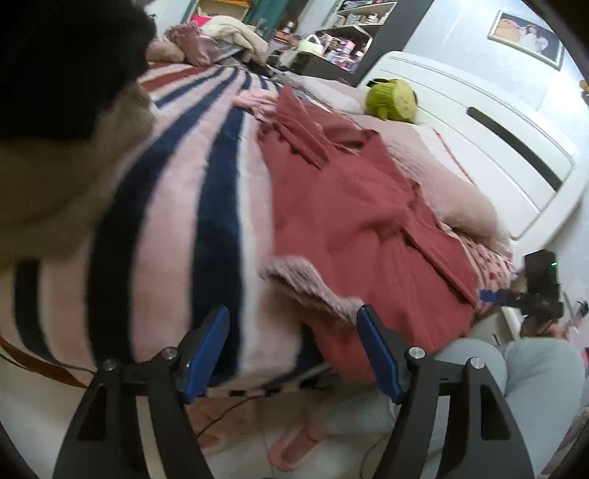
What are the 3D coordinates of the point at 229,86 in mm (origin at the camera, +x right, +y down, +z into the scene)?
(-195, -497, 544)

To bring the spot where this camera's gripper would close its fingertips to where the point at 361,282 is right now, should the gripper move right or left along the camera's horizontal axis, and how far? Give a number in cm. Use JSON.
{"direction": "right", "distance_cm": 5.5}

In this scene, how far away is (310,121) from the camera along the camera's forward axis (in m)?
0.321

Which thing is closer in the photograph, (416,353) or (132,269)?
(416,353)

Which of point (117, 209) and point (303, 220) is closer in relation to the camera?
point (117, 209)

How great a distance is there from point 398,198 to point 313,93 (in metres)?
0.969

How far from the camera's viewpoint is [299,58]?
1271 millimetres

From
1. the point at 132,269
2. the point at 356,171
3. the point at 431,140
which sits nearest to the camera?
the point at 132,269

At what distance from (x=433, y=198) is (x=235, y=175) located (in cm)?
39.7

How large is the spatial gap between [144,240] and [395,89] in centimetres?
102.5

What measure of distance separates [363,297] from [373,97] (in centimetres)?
89.5

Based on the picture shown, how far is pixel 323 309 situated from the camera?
127mm

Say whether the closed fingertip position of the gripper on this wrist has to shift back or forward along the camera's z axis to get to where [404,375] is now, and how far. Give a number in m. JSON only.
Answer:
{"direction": "back", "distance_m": 0.067}

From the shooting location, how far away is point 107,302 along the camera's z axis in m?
0.091

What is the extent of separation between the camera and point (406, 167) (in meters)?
0.488

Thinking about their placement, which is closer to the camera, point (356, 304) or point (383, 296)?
point (356, 304)

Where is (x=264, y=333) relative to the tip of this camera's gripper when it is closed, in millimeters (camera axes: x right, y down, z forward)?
(-18, 19, 5)

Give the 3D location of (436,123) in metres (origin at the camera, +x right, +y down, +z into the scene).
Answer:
(0.675, -0.589, 0.786)

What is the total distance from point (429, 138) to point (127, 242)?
1017mm

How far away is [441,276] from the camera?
0.808ft

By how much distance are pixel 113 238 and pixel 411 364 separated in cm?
16.6

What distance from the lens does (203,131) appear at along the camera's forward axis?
0.249 metres

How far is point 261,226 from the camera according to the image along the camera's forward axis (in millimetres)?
173

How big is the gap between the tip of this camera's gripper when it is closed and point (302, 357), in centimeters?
4.8

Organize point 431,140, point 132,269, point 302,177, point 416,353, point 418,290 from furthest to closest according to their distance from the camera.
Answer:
point 431,140 > point 302,177 > point 418,290 > point 132,269 > point 416,353

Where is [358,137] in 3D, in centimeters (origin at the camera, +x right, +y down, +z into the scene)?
(14.6, -25.0, 44.9)

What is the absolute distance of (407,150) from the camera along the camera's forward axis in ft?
1.692
